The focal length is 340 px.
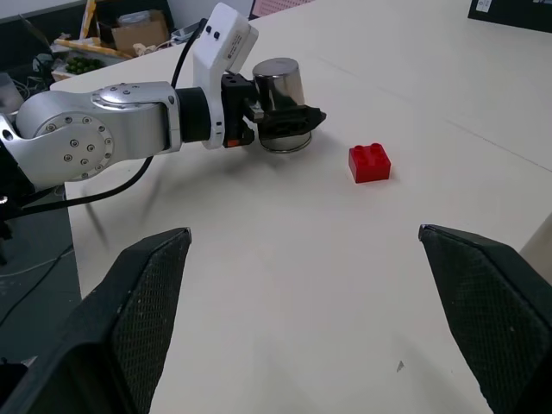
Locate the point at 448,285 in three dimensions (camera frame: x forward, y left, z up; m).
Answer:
(0.087, -0.046, -0.020)

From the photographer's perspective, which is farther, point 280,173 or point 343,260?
point 280,173

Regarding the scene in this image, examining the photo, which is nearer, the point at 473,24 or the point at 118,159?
the point at 118,159

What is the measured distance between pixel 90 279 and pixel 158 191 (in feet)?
0.34

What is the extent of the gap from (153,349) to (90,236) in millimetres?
276

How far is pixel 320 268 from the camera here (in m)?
0.25

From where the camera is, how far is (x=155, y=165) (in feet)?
1.21

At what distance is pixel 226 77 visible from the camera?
0.982ft

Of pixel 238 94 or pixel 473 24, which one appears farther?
pixel 473 24

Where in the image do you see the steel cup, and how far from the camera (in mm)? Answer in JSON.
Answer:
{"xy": [279, 105], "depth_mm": 320}

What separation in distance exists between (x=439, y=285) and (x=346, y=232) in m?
0.18

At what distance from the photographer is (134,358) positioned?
0.06 metres

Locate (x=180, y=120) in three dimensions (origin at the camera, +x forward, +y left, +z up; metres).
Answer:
(0.290, 0.077, 0.074)

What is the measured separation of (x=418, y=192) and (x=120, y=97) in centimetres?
25.9

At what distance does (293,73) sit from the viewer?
0.32m

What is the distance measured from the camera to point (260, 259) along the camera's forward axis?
26.3 cm

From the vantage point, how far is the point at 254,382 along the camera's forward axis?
0.20 m

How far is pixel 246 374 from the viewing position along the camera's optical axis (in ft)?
0.66
